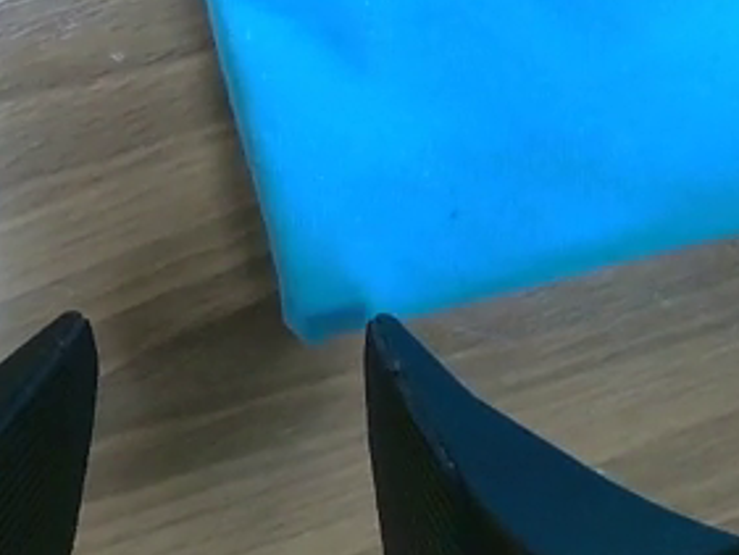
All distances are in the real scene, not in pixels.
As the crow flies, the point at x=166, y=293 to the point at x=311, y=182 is 3.1 centimetres.
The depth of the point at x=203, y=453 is 17.1 centimetres.
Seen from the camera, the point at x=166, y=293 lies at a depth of 15.9 centimetres.
